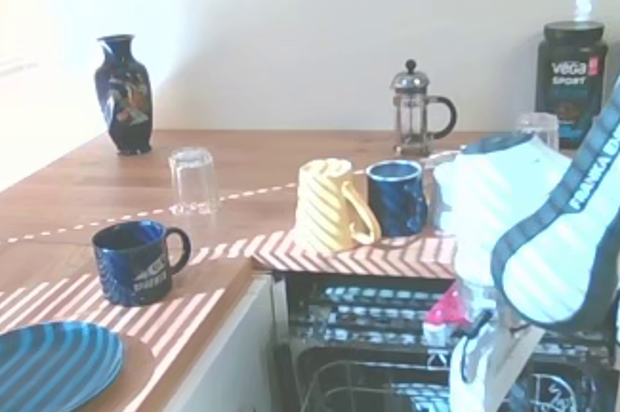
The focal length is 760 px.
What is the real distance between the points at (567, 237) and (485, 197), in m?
0.125
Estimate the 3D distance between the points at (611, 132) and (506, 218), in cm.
16.5
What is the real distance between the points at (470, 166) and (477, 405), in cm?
22.2
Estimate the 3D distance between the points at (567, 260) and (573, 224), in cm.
2.8
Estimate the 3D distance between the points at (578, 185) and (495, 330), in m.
0.220
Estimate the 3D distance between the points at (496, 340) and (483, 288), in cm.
5.1
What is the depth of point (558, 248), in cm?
57.6
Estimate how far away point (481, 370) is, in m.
0.699
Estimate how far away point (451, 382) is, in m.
0.717
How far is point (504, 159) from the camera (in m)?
0.675
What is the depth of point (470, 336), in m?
0.701
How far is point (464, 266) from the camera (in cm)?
73.3
